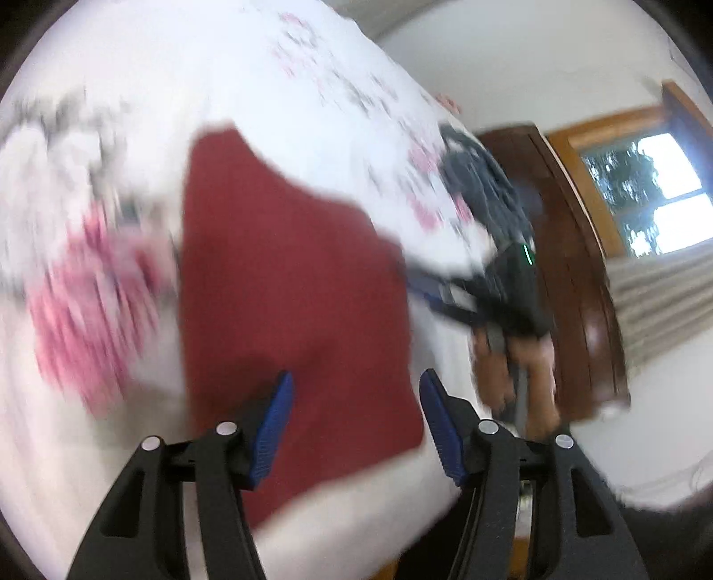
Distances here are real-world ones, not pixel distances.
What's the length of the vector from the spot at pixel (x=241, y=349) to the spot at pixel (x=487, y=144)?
about 1.855 meters
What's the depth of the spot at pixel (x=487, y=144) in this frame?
about 1.395 meters
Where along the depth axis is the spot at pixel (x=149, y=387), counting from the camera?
about 0.134 meters
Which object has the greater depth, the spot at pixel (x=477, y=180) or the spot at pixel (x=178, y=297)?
the spot at pixel (x=477, y=180)
